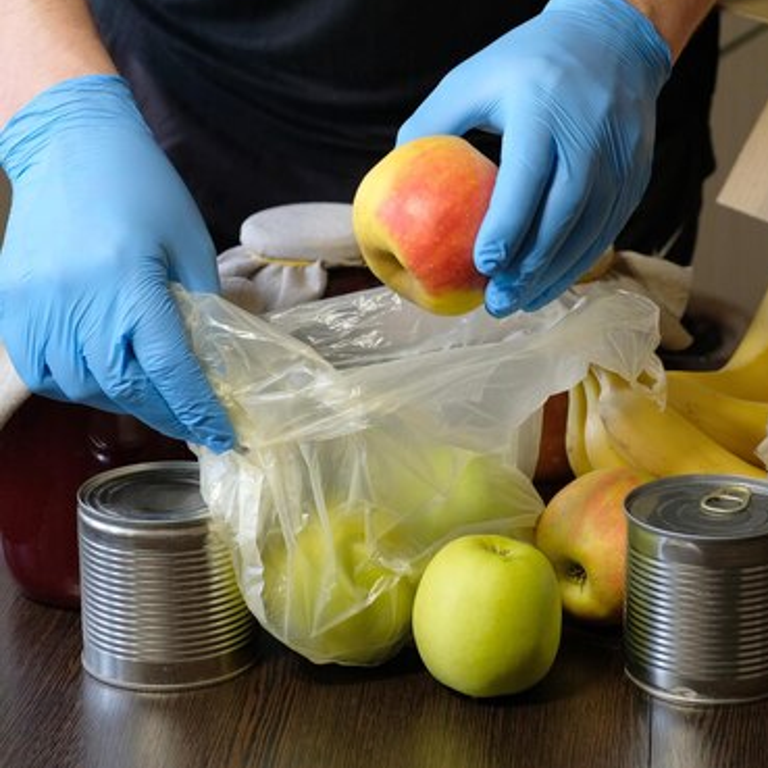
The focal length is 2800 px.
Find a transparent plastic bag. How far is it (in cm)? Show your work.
Position in the image: (386, 446)
Endpoints: (232, 546), (623, 292)
Span in the image = √((623 - 232)² + (546 - 292)²) = 466 px
Real span ≈ 21.8 cm
Depth = focal length · real span / span in the image = 2800 · 21.8 / 466 = 131.0 cm
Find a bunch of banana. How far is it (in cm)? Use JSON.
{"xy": [706, 396], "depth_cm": 149.4}
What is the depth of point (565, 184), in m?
1.339
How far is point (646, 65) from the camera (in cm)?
143.3
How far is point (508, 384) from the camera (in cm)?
134.7
